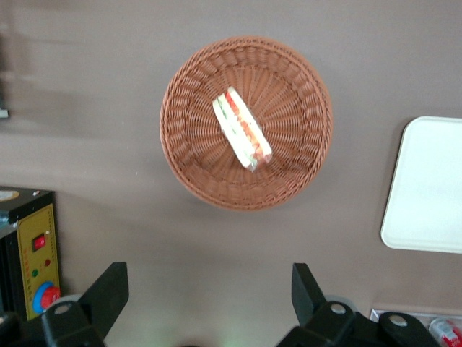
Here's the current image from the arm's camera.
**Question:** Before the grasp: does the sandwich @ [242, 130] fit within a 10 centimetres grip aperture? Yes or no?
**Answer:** Yes

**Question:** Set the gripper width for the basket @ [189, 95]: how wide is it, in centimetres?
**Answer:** 29.2

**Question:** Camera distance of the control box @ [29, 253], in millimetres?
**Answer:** 499

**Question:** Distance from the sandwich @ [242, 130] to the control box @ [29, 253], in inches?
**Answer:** 17.3

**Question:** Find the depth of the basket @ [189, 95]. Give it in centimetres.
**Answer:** 49.7

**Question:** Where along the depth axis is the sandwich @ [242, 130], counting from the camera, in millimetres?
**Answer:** 440

